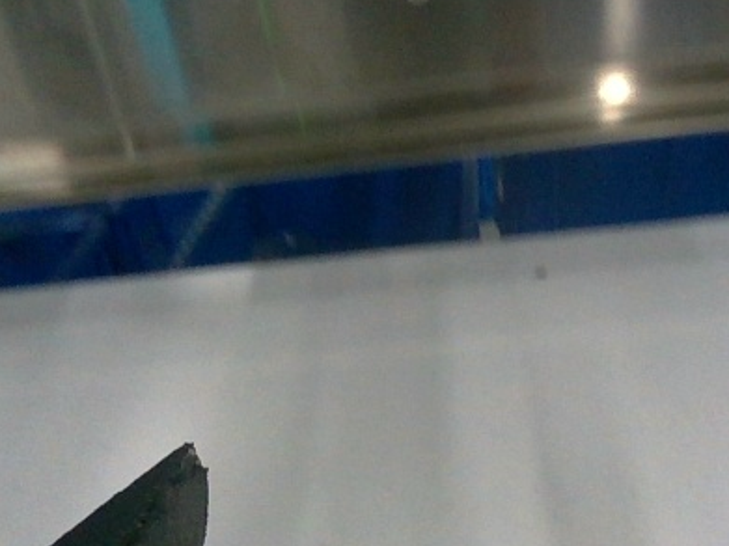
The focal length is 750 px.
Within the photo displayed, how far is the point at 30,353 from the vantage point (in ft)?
1.369

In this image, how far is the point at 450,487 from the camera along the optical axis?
0.299 meters

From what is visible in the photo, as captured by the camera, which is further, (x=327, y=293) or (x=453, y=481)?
(x=327, y=293)

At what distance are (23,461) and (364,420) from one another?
0.162 m

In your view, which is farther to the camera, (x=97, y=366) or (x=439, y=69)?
(x=97, y=366)

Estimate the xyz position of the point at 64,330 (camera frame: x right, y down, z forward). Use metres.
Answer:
(-0.162, 0.032, 0.426)

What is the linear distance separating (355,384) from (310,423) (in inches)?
1.10

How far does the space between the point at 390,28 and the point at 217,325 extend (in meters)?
0.184

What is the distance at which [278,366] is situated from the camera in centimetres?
37.0

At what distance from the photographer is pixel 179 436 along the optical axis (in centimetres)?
35.1

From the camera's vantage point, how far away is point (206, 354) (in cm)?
38.7

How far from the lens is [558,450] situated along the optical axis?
30.1 centimetres

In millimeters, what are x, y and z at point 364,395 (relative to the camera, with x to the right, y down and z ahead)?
(1, 57, 344)

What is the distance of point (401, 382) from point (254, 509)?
0.085 meters

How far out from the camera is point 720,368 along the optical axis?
12.36 inches

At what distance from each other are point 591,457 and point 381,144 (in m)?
0.160

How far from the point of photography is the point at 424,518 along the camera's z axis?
0.956ft

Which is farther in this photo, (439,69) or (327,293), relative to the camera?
(327,293)

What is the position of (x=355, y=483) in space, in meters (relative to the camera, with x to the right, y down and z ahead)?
(-0.004, 0.088, 0.311)

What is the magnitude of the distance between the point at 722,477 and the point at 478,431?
0.329ft

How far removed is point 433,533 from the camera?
0.286m
